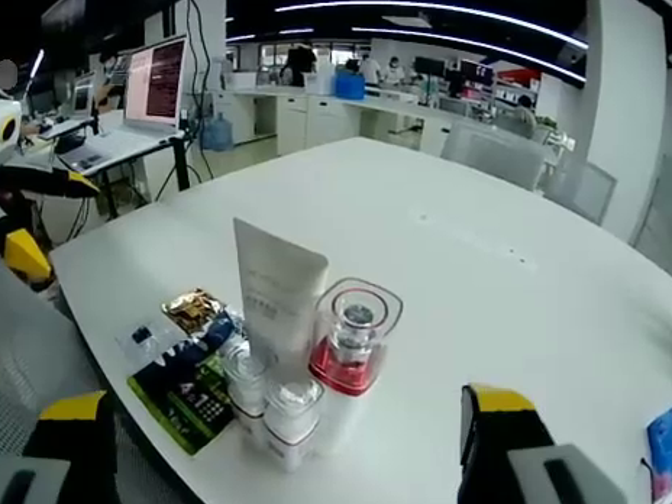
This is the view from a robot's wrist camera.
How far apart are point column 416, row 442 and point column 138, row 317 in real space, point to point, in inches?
13 in
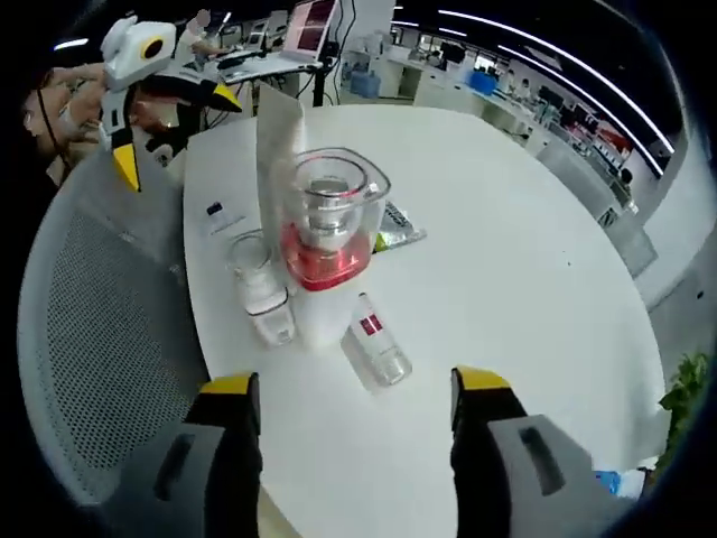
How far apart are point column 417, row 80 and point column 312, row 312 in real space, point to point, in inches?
155 in
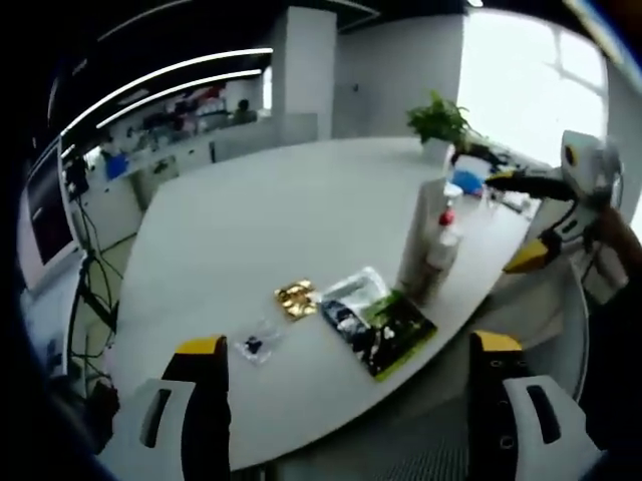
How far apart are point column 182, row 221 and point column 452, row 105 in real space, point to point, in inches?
50 in
